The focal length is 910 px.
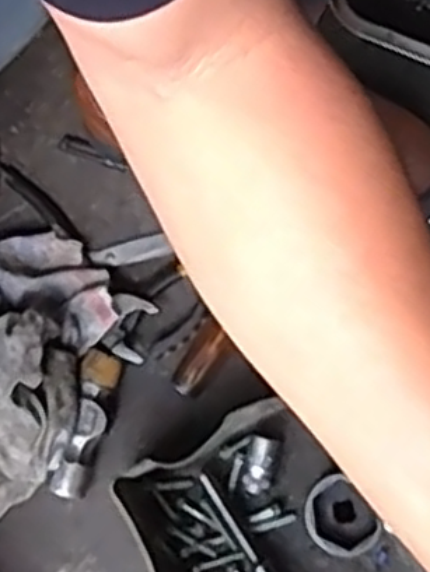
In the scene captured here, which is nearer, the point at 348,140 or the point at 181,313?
the point at 348,140

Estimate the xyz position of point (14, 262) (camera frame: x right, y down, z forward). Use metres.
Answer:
(-0.154, -0.019, 0.700)

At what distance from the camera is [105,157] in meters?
0.730

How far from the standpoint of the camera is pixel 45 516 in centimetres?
69.1

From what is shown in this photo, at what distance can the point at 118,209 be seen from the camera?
730mm

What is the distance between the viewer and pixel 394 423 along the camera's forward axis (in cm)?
33.7

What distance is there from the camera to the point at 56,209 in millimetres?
735

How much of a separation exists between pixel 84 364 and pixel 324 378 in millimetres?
368

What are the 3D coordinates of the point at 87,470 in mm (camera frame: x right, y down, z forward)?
(-93, 134, 681)

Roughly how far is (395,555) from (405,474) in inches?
14.28

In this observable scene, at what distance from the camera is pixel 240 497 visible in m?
0.677

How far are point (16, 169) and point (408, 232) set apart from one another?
0.480 meters

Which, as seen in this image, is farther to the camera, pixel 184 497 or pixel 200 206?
pixel 184 497

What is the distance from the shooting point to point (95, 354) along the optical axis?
68.2 centimetres

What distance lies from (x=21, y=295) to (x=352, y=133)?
42.5 centimetres

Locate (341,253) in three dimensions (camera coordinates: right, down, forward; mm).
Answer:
(44, -11, 320)

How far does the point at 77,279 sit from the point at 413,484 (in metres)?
0.400

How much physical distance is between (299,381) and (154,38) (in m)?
0.139

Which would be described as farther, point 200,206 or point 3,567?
point 3,567

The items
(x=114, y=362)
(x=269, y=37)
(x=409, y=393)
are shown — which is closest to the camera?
(x=269, y=37)

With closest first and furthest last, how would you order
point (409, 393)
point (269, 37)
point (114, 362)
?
point (269, 37), point (409, 393), point (114, 362)

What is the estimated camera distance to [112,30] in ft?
0.946

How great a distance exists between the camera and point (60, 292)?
69.1 centimetres
